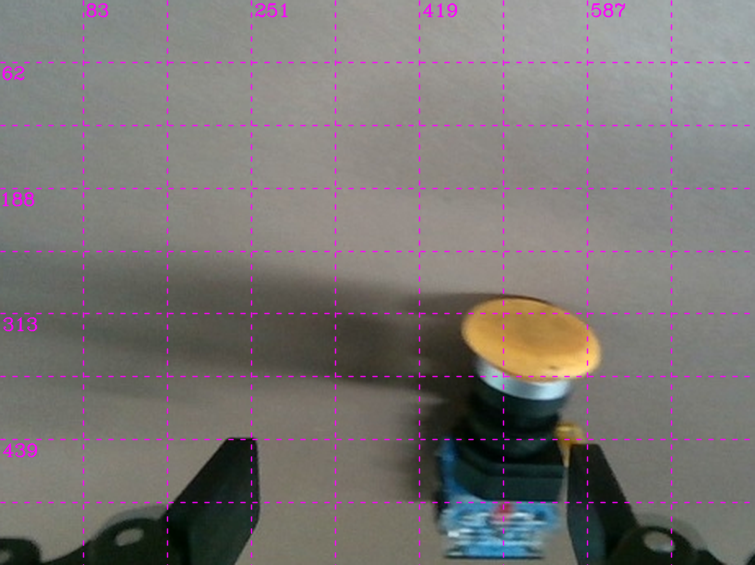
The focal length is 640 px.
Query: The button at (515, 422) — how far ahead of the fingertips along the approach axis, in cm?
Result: 0.9 centimeters
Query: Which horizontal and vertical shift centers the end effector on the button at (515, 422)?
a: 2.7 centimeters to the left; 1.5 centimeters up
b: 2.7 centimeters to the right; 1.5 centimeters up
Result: b
